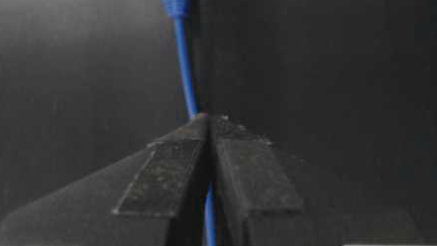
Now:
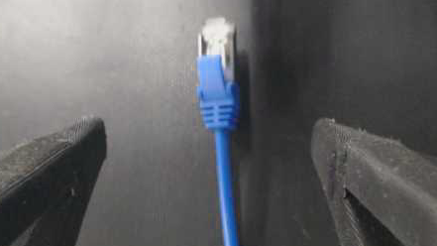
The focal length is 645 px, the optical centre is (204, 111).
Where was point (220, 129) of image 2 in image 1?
[178, 17]
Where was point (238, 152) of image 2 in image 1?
[191, 32]
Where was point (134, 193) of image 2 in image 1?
[122, 65]
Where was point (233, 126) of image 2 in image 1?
[187, 14]
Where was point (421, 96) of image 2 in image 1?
out of view
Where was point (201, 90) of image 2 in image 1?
out of view
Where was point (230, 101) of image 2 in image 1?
out of view
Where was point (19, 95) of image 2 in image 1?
[35, 2]
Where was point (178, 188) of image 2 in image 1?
[152, 60]
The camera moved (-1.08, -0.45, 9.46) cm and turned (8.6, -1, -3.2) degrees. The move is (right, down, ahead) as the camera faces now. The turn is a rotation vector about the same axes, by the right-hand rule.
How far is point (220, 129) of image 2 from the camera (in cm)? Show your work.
Match in image 1: (178, 17)
Lens distortion: small
With the camera's turn undone = (178, 17) rotated by (-8.6, 1, 3.2) degrees = (192, 113)
Disparity in x = 192 − 220 = -28 px
Pixels from centre = 192 − 204 = -12 px
Depth = (focal length × move right − pixels from centre × move ahead) / disparity = (645 × (-1.08) − (-12) × 9.46) / (-28) = (-696.6 − (-113.52)) / (-28) = -583.08 / (-28) = 20.8 cm
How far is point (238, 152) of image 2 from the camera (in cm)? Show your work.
Match in image 1: (191, 32)
Lens distortion: small
With the camera's turn undone = (191, 32) rotated by (-8.6, 1, 3.2) degrees = (204, 129)
Disparity in x = 204 − 238 = -34 px
Pixels from centre = 204 − 204 = 0 px
Depth = (focal length × move right − pixels from centre × move ahead) / disparity = (645 × (-1.08) − 0 × 9.46) / (-34) = (-696.6 − 0) / (-34) = -696.6 / (-34) = 20.5 cm
